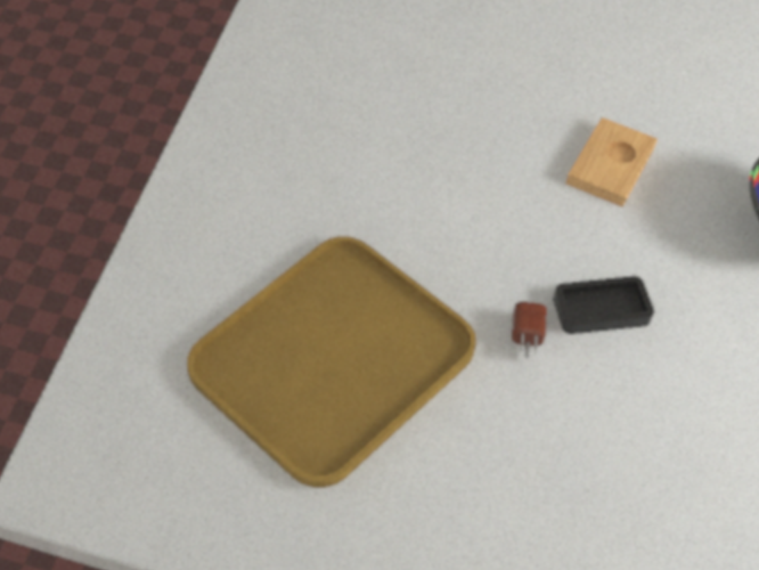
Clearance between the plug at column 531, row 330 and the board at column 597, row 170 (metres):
0.173
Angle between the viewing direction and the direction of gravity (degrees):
36
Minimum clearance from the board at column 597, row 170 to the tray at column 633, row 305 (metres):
0.101
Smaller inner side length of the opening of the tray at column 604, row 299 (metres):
0.037
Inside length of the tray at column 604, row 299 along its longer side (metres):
0.076
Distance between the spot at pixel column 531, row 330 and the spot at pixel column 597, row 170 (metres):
0.232
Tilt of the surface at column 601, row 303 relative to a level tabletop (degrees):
0
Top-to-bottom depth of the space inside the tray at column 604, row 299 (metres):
0.010
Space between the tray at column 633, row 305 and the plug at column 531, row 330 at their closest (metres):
0.015
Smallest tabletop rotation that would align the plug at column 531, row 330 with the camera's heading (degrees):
1
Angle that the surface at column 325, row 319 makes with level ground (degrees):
0
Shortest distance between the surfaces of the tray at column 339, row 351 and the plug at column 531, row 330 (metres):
0.035
